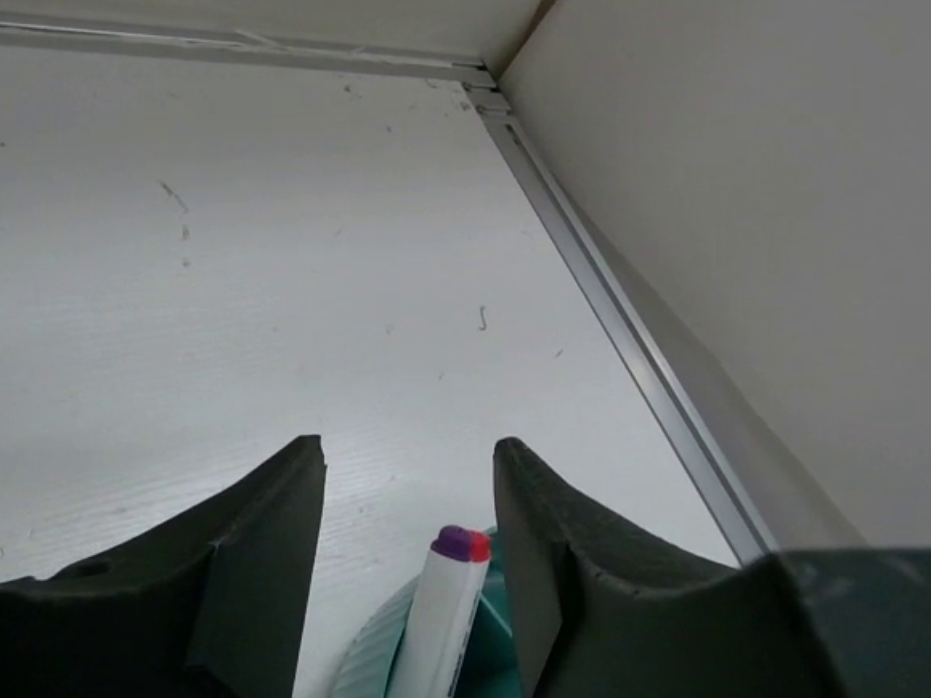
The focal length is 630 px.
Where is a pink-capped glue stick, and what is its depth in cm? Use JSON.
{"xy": [424, 671], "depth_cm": 19.2}
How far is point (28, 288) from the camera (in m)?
0.298
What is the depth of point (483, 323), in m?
0.400
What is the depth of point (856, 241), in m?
0.385
